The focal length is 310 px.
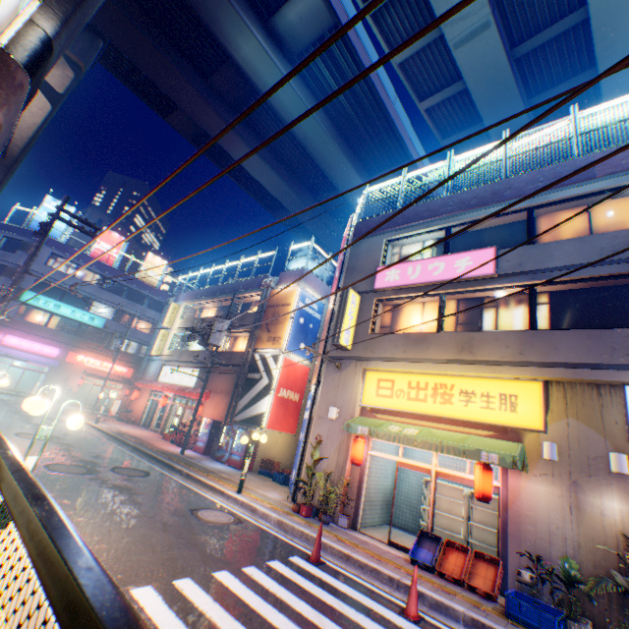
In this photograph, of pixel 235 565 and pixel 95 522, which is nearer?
pixel 235 565

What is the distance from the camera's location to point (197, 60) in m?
23.2

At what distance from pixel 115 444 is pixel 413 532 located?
15175mm

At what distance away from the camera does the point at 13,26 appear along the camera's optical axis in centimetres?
754

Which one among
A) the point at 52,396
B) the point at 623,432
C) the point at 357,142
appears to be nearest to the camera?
the point at 623,432

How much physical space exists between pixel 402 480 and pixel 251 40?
2602cm

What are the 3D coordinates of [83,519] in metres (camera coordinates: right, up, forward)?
(-5.13, -4.55, 6.98)

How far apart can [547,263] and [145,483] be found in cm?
1507

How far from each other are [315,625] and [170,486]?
8.00 meters

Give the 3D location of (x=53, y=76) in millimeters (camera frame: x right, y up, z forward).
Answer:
(-16464, 15038, 19844)

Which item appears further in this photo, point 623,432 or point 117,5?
point 117,5

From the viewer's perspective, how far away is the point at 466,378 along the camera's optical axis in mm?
9930

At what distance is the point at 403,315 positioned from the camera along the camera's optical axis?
42.0ft

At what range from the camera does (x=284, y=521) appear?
31.3ft

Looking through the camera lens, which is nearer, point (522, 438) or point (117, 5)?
point (522, 438)

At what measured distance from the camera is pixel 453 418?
31.8 feet

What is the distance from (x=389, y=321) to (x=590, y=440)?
23.2 ft

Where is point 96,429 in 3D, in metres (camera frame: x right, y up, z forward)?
(-13.97, -7.41, 20.19)

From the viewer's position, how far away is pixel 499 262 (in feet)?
34.9

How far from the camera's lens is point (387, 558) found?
27.2ft

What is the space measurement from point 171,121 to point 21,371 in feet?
99.6

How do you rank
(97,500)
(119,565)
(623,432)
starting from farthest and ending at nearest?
(97,500), (623,432), (119,565)

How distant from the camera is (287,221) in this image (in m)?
38.8
